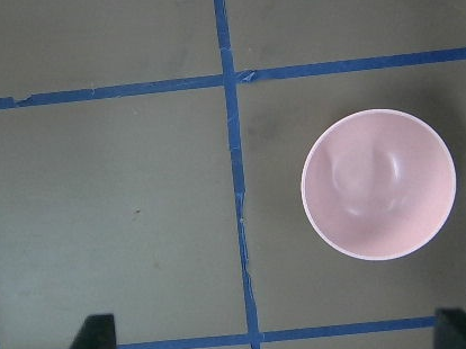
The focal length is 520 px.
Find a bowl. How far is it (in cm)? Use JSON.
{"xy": [379, 172], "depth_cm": 44.8}
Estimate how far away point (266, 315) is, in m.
0.473
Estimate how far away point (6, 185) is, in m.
0.460
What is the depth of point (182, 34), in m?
0.441
